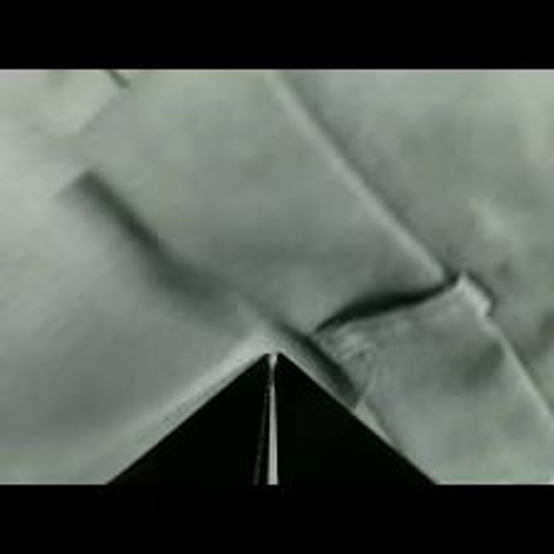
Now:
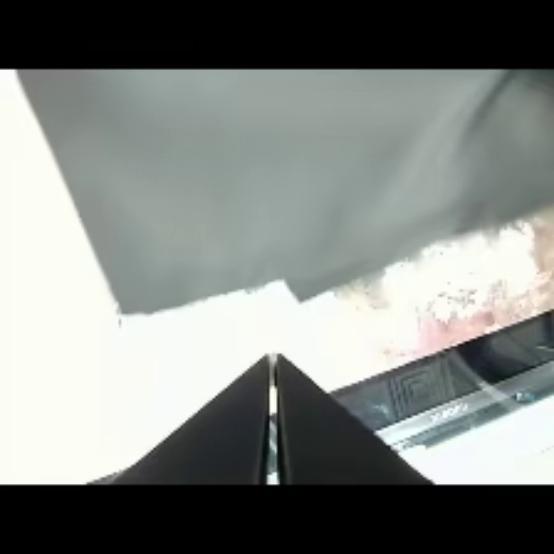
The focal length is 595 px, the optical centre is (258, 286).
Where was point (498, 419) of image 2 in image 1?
out of view
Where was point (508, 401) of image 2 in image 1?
out of view
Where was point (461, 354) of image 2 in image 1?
out of view
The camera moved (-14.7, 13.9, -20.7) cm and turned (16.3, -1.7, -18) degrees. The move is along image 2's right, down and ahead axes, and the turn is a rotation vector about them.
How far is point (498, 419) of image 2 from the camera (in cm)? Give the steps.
In image 1: out of view, so can't triangulate
Depth by eye ~ 41.9 cm
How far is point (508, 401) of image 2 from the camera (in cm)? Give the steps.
In image 1: out of view, so can't triangulate
Depth by eye ~ 42.0 cm
